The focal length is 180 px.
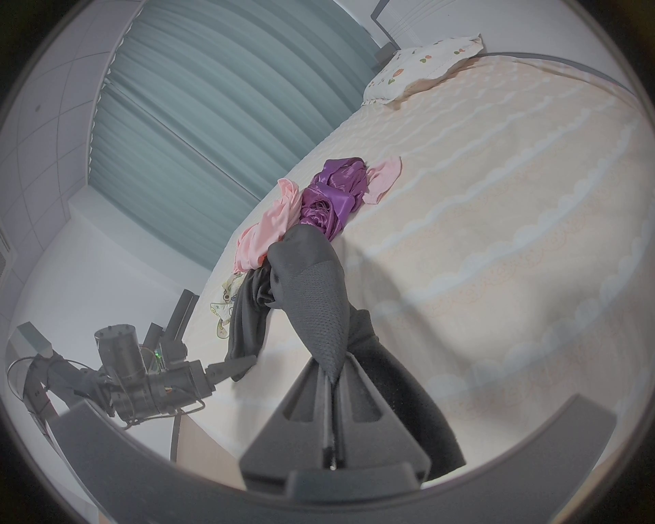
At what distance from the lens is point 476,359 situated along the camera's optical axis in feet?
0.278

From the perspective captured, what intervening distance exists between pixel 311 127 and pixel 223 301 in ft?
4.901

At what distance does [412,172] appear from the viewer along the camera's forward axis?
227 mm

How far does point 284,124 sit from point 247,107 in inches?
13.73

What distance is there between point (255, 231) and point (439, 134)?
1.242 feet

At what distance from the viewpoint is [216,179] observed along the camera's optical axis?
1506 millimetres

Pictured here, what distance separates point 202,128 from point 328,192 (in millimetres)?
1755

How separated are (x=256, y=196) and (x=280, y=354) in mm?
1795

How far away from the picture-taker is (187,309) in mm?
2021

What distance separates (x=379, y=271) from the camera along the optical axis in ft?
0.609

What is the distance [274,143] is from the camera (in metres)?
1.316

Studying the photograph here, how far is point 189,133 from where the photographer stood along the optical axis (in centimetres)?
113.1

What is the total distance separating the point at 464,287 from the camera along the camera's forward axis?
4.54 inches

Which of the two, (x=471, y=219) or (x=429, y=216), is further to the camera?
(x=429, y=216)

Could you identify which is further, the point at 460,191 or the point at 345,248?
the point at 345,248

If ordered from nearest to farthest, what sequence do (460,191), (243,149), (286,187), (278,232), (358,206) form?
(460,191), (358,206), (278,232), (286,187), (243,149)

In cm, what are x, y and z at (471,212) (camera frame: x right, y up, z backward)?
(14.0, 4.8, -13.7)

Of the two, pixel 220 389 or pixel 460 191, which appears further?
pixel 220 389

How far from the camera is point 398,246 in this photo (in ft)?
0.604

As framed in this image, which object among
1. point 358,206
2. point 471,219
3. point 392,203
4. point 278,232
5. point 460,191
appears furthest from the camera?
point 278,232

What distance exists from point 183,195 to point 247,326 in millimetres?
2171

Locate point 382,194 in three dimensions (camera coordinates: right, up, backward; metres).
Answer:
(0.084, 0.102, -0.250)

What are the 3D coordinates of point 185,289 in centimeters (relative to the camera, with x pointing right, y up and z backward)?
(-204.4, -38.2, -212.1)
